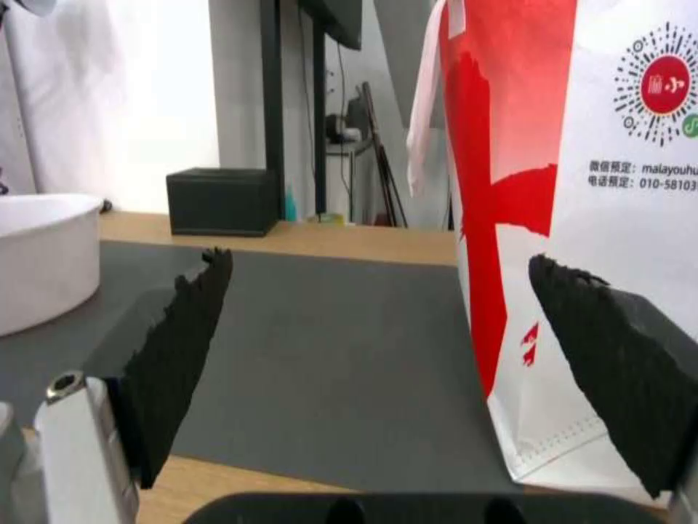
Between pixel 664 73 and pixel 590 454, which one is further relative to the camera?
pixel 590 454

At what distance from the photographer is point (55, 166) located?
0.933 m

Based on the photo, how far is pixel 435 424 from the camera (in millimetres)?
312

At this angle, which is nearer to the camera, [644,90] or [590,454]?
[644,90]

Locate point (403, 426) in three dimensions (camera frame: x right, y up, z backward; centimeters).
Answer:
(4.7, -10.9, -30.9)

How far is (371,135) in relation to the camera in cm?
278.5

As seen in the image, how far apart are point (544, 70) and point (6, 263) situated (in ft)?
1.714

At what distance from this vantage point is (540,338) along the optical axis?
0.226 m

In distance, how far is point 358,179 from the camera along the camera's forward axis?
220.6cm

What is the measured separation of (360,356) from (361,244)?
33.9cm

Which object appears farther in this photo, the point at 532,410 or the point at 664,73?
the point at 532,410

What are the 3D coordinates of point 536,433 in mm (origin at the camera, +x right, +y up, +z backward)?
(128, -90, -242)

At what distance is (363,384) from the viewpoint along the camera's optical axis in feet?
1.163

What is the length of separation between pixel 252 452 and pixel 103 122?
905 millimetres

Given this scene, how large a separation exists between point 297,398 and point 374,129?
261.3 centimetres

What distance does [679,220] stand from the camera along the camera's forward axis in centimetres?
19.4

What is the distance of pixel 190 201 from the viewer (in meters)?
0.730
